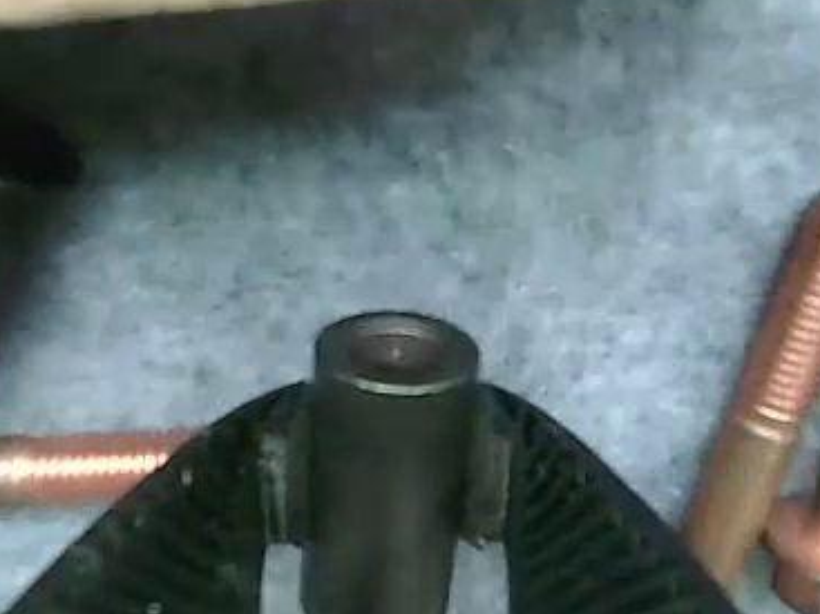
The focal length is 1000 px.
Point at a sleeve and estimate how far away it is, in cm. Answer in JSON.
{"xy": [385, 545], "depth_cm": 11.2}
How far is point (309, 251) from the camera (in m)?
0.122
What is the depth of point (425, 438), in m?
0.107
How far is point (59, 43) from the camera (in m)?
0.112
